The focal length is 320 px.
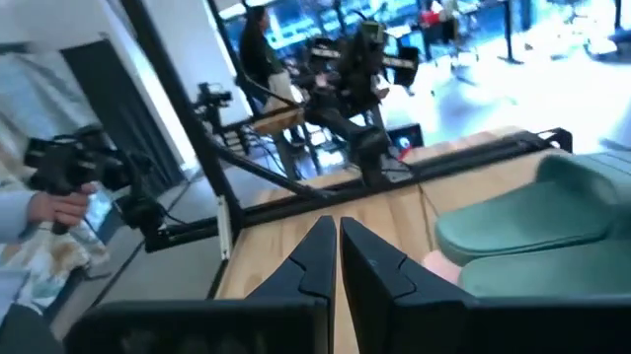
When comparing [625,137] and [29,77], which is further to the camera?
[29,77]

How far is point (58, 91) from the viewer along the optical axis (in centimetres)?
262.0

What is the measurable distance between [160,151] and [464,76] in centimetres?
359.2

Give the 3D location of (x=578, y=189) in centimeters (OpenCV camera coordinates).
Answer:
(26.3, 1.3, 31.8)

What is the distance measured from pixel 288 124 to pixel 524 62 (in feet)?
11.468

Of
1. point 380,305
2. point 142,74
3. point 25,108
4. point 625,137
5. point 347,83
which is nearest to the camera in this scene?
point 380,305

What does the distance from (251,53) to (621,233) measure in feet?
6.959

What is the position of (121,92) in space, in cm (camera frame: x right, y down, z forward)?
(-183.5, -80.6, 300.2)

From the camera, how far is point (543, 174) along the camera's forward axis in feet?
1.144

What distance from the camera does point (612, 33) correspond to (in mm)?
3347

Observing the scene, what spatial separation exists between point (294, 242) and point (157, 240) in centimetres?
40.8

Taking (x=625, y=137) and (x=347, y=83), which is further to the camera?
(x=625, y=137)

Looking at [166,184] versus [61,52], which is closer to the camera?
[61,52]

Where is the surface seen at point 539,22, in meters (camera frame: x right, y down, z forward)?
(2.554, -1.766, 3.618)

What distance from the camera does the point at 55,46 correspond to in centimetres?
284.1

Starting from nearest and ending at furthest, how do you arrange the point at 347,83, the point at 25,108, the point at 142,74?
the point at 347,83 → the point at 25,108 → the point at 142,74

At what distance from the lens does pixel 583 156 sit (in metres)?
0.308

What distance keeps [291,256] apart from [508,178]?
708 millimetres

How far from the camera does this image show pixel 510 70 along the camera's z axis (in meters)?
3.706

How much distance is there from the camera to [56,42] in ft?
9.299

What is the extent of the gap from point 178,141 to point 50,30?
4.656 ft

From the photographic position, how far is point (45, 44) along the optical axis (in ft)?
9.245

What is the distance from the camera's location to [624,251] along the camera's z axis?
0.824 ft
